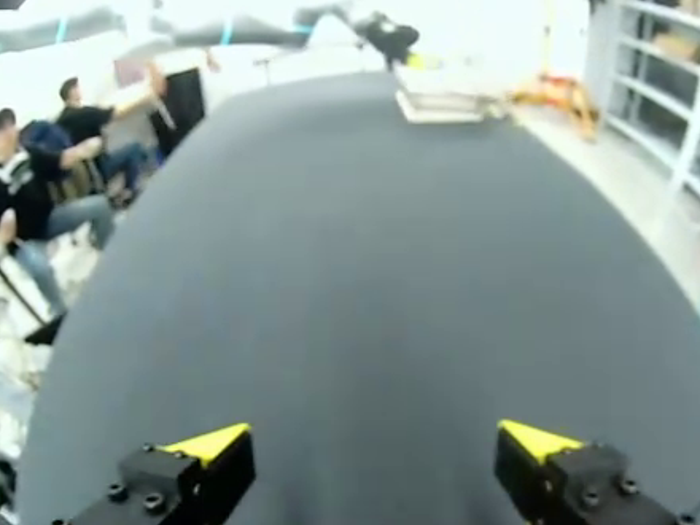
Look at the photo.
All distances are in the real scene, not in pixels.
How far apart, point to point, are the spot at pixel (x=541, y=97) and the spot at pixel (x=342, y=331)? Answer in a sentence.
=> As the crow flies, the spot at pixel (x=541, y=97) to the spot at pixel (x=342, y=331) is 3.465 m.
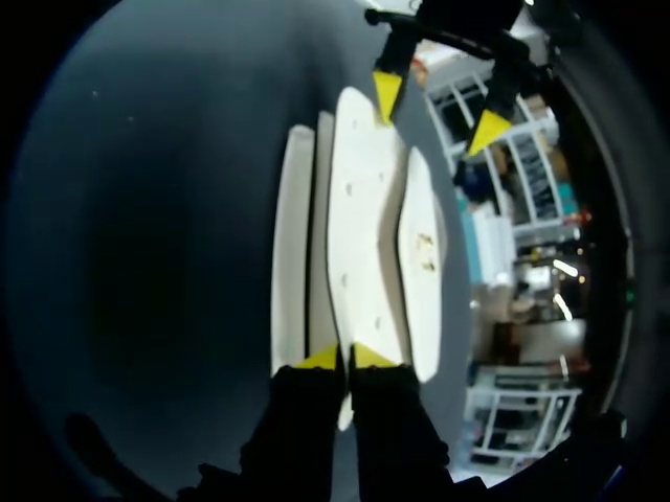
How far apart, point to point, are the spot at pixel (x=523, y=355) and the spot at pixel (x=303, y=151)? Answer in a sentence.
=> As the crow flies, the spot at pixel (x=523, y=355) to the spot at pixel (x=303, y=151) is 4.699 m.
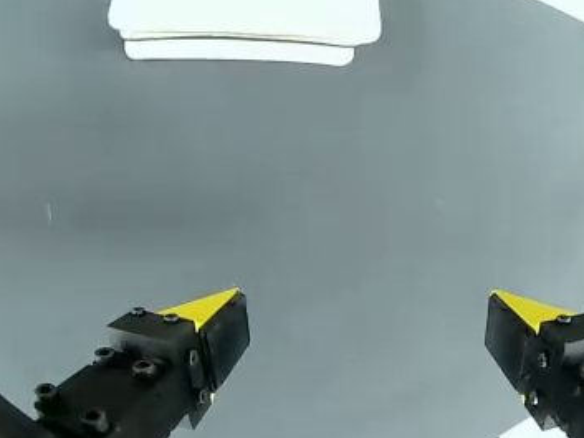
How far apart, point to point, are the spot at pixel (x=303, y=291) and the spot at pixel (x=143, y=45)? Answer in a sentence.
=> As the crow flies, the spot at pixel (x=303, y=291) to the spot at pixel (x=143, y=45) is 0.257 m.
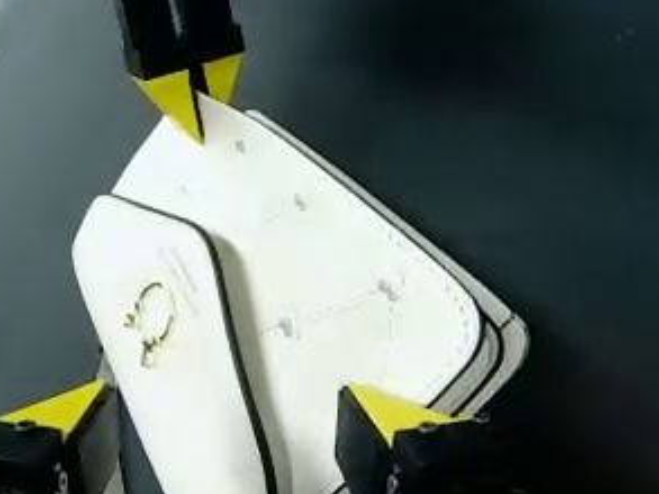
How far apart, point to point, are the spot at pixel (x=151, y=331) and the spot at pixel (x=248, y=55)? Answer in a sentence.
=> As the crow flies, the spot at pixel (x=151, y=331) to the spot at pixel (x=248, y=55) is 0.198 m.
